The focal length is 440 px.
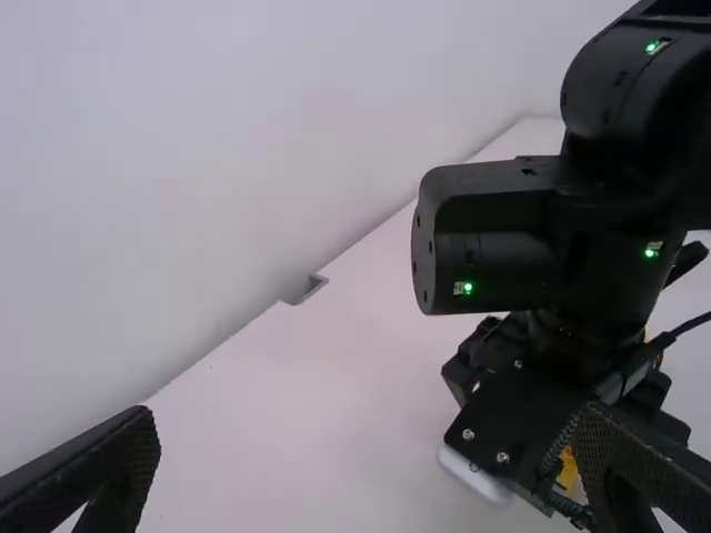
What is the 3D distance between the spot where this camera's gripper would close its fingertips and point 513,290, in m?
0.113

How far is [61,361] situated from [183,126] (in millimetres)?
255

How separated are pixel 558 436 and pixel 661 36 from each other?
178mm

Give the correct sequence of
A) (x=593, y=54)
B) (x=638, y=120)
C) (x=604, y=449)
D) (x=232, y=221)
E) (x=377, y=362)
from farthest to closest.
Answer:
(x=232, y=221) > (x=377, y=362) > (x=593, y=54) > (x=638, y=120) > (x=604, y=449)

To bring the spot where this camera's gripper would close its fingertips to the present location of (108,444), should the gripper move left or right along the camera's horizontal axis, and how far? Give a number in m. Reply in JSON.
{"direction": "left", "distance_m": 0.046}

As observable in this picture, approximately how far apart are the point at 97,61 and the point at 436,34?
1.776 ft

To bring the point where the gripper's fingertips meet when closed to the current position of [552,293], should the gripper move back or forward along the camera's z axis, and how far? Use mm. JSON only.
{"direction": "forward", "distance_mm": 96}

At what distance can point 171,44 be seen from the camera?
0.409m

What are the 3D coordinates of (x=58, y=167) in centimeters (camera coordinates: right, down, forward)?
(-26.0, -8.8, 36.3)

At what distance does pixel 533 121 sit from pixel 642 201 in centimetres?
96.2

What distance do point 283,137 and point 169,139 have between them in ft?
0.484

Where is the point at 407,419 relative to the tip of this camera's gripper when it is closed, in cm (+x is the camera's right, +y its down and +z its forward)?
(3.7, 9.8, 29.0)

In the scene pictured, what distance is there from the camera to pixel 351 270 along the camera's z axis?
603 mm

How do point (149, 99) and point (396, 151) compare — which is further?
point (396, 151)

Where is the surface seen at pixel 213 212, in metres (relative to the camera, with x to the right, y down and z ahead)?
(-0.170, -0.065, 0.488)

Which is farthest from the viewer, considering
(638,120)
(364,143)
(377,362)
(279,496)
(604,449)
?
(364,143)

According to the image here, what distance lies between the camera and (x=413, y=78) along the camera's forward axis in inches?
27.77

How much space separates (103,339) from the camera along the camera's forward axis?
426mm

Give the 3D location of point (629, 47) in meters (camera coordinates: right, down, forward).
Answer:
(0.103, -0.087, 0.167)

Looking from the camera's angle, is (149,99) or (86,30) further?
(149,99)

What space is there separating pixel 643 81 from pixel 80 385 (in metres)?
0.495

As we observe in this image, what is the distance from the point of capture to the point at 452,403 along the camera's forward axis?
15.45 inches

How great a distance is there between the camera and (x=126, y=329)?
1.448ft

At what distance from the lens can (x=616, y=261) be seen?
18.4cm

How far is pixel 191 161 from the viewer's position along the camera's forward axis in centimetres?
45.4

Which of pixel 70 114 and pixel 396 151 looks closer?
pixel 70 114

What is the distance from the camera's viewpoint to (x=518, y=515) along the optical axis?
304mm
